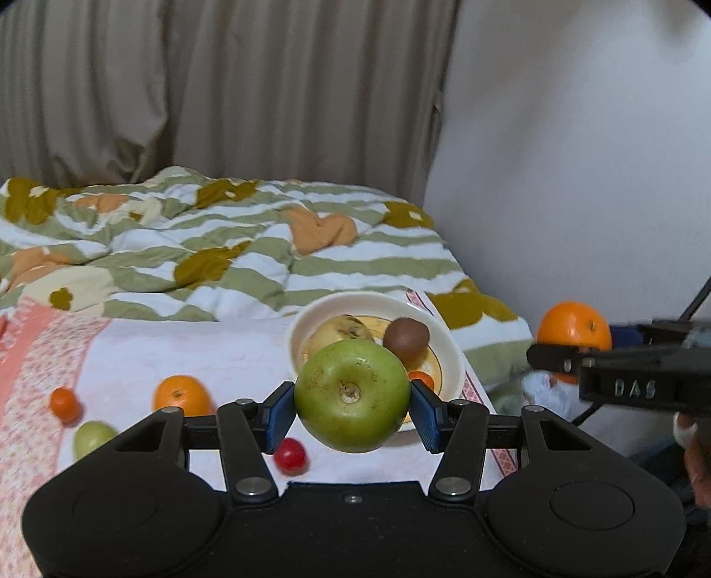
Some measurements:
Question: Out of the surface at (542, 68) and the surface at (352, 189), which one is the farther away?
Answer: surface at (352, 189)

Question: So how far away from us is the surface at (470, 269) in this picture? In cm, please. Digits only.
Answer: 115.5

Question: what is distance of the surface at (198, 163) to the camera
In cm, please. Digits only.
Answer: 125.5

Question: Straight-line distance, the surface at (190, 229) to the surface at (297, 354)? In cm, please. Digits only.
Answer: 72.5

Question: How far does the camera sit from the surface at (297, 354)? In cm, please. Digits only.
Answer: 35.3

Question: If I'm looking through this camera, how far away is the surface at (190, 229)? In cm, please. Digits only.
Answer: 89.4

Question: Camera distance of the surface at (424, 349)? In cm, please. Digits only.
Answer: 37.7

